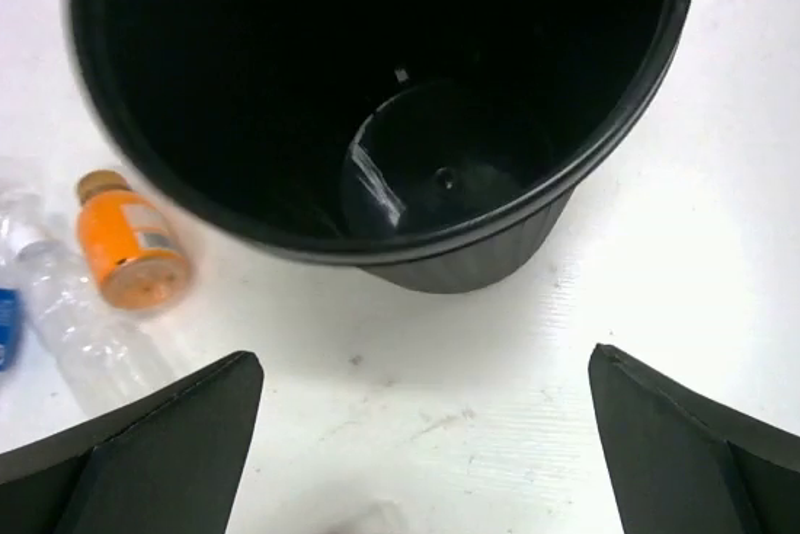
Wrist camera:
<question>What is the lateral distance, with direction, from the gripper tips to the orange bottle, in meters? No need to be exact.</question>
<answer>0.22 left</answer>
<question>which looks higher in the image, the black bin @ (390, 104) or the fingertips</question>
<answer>the black bin @ (390, 104)</answer>
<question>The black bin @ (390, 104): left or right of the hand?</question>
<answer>left</answer>
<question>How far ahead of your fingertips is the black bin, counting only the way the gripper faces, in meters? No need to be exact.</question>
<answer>0.35</answer>
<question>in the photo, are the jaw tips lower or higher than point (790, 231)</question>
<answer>lower</answer>
